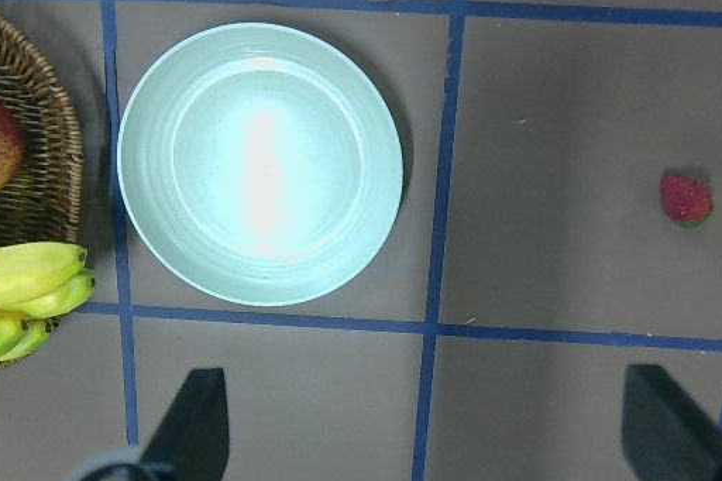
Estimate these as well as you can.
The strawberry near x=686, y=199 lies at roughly 18 in from the camera.
